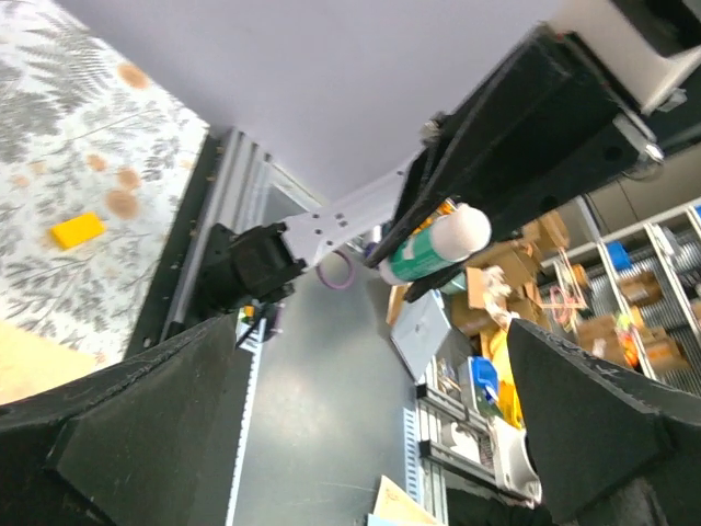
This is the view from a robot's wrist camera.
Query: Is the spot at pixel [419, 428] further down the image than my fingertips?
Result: yes
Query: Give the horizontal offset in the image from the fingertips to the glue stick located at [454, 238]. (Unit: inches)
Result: 1.3 in right
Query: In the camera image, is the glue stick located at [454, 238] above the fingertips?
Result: yes
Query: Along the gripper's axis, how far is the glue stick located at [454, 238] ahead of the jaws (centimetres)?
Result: 4.2 cm
